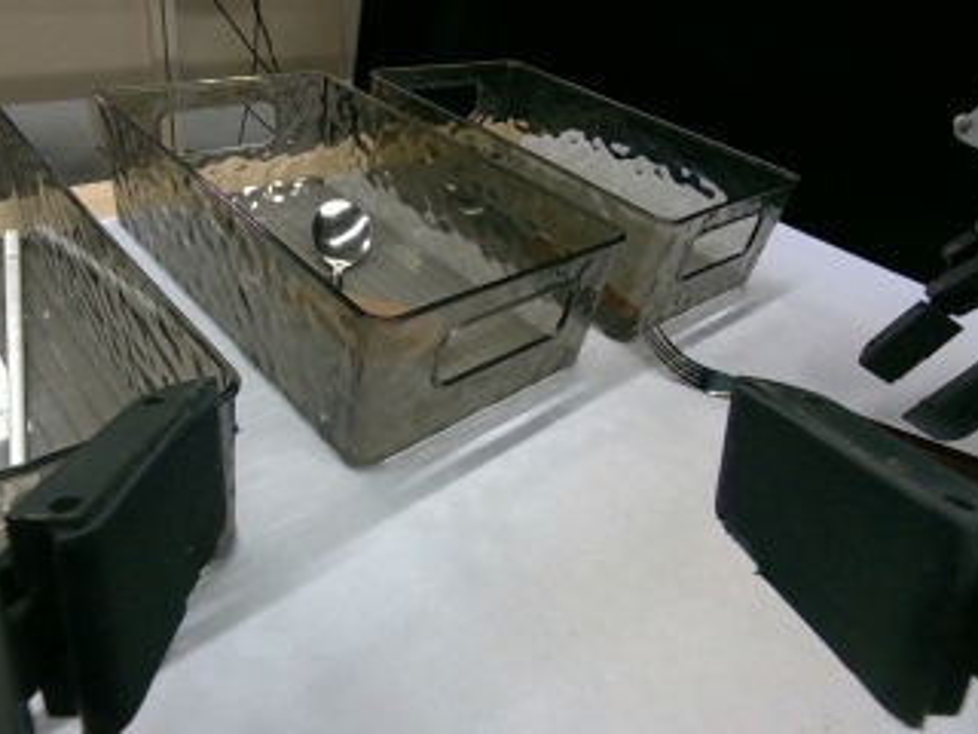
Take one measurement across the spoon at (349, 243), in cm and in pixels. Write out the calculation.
True size ≈ 3.1 cm
Edge pixels: (316, 243), (368, 243)
Size in the image = 368 - 316 = 52 px
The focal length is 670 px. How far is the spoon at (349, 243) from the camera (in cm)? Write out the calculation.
Distance from the camera = focal length * true size / size in the image = 670 * 3.1 / 52 = 39.9 cm
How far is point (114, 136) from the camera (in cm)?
36.2
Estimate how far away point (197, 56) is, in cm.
158.5
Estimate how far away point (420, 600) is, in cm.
23.1
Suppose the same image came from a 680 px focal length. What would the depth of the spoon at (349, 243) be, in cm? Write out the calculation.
Distance from the camera = focal length * true size / size in the image = 680 * 3.1 / 52 = 40.5 cm
